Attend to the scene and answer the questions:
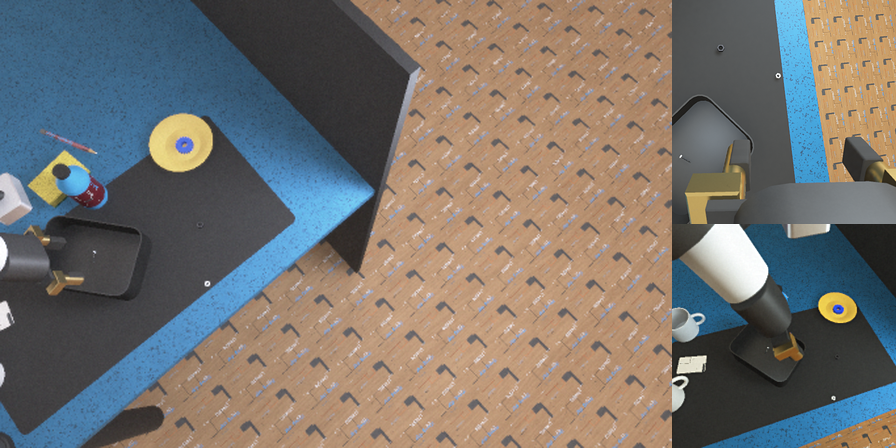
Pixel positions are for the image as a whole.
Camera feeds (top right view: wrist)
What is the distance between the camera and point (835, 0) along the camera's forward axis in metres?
1.616

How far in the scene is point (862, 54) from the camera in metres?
1.641

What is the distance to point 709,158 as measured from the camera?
0.407 meters

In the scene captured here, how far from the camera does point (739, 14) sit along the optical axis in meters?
0.450

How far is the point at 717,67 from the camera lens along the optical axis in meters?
0.428

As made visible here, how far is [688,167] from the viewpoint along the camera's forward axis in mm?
395

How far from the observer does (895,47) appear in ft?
5.645

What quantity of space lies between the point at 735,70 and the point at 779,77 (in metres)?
0.096

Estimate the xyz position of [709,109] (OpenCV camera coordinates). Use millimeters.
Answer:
(-151, -6, 414)

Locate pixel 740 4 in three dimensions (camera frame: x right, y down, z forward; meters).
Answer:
(-0.095, -0.231, 0.452)

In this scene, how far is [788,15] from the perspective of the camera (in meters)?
0.482

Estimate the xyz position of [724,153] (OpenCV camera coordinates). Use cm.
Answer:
(-11.9, 8.2, 41.6)

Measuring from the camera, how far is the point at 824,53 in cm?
155.7
